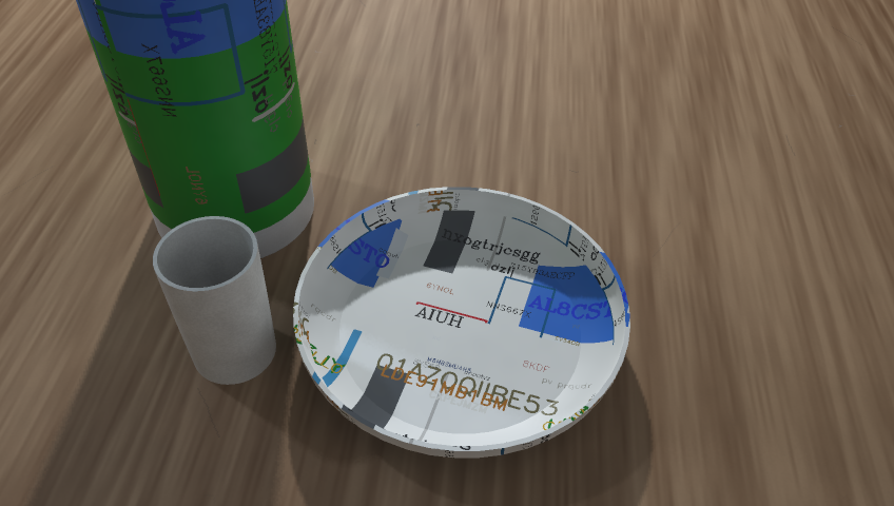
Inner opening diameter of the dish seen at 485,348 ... 0.115 m
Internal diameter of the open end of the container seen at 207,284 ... 0.029 m
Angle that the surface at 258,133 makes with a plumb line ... 0°
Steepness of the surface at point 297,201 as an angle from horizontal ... 89°
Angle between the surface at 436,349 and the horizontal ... 0°
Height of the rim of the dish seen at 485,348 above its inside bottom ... 0.016 m
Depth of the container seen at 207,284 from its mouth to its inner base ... 0.050 m
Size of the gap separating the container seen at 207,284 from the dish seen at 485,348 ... 0.008 m
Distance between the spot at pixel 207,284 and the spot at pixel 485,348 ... 0.101 m
